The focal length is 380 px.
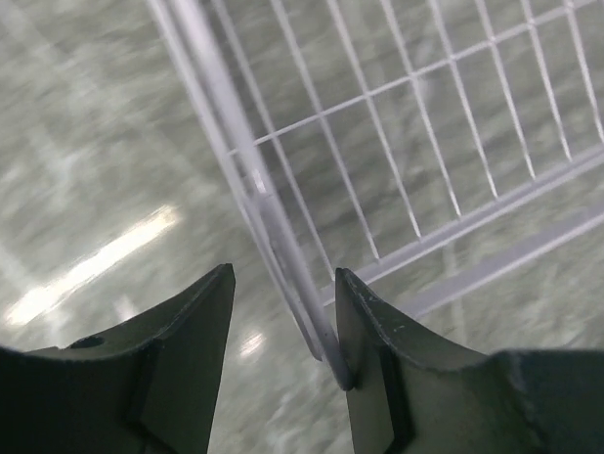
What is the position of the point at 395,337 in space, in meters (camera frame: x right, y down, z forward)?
(0.020, 0.023, 0.081)

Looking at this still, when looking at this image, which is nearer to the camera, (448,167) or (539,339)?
(448,167)

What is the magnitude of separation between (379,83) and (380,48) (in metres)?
0.022

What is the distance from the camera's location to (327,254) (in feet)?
0.812

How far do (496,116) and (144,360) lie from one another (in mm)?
274

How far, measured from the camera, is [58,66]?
0.206 m

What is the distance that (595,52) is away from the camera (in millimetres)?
274

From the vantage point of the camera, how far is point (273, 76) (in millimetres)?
230

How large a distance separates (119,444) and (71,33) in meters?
0.222

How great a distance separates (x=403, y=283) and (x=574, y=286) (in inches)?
5.59

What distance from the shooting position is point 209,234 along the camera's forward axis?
23.1 centimetres

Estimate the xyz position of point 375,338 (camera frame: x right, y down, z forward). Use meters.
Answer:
(0.015, 0.023, 0.080)

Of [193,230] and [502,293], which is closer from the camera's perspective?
[193,230]

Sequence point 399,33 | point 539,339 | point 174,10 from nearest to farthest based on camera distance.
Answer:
point 174,10, point 399,33, point 539,339

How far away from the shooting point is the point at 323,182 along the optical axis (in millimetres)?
242

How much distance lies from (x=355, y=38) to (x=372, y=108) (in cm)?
4.4

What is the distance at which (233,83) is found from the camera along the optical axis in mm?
224

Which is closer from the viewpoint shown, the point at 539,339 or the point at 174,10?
the point at 174,10

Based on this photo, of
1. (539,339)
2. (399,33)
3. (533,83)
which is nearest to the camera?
(399,33)

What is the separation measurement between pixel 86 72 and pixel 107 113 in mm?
24

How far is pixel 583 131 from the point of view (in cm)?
27.9

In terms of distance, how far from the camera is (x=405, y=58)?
24.5 centimetres

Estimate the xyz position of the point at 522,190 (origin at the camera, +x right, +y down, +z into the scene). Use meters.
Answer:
(0.157, -0.026, 0.272)
